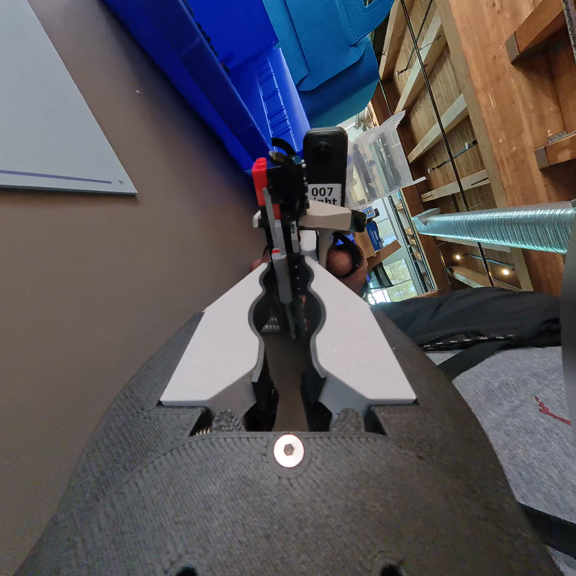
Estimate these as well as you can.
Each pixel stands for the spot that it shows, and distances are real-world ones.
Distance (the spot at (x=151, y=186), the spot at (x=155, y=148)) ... 1.6 inches
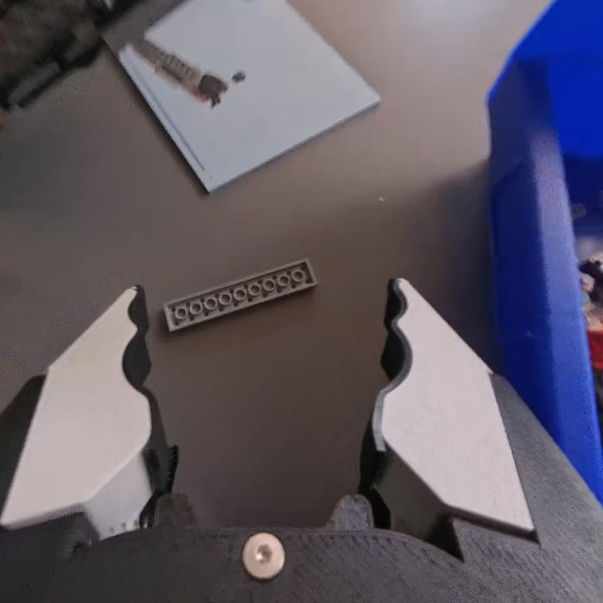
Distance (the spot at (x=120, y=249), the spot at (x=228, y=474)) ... 5.3 inches
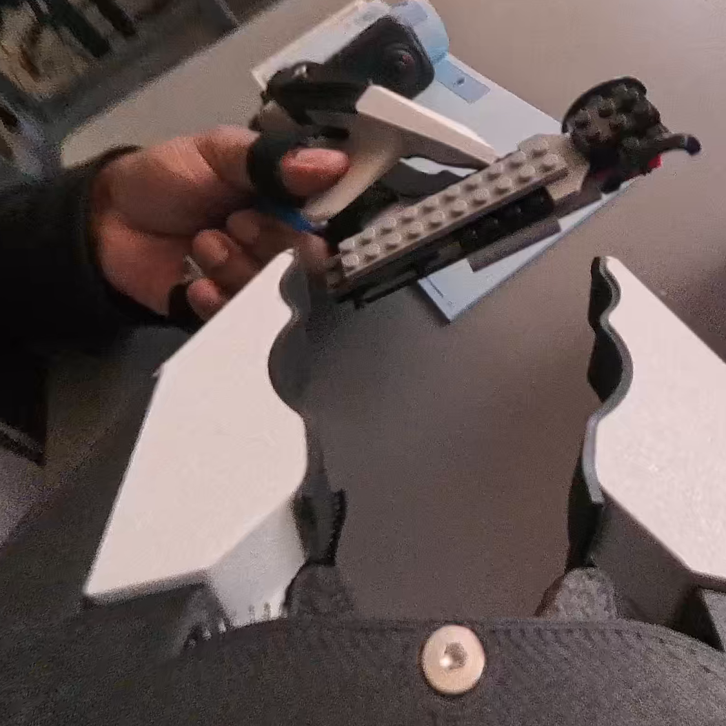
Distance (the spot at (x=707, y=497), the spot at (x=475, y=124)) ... 11.8 inches
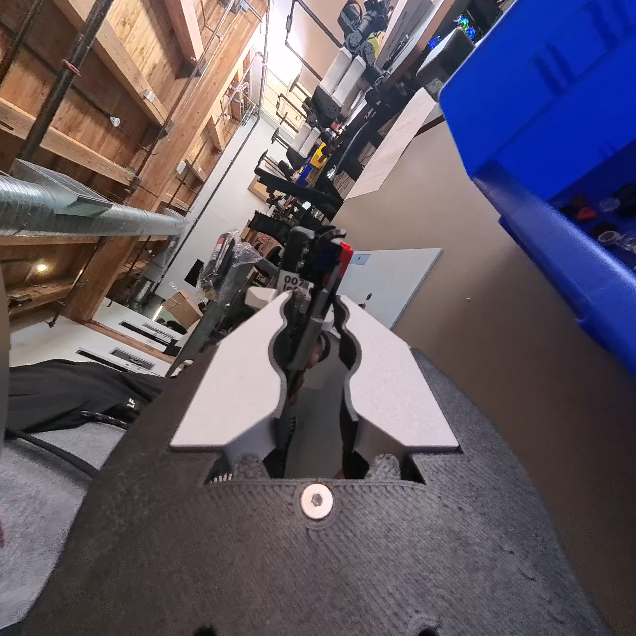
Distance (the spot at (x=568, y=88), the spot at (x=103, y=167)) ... 209.0 inches
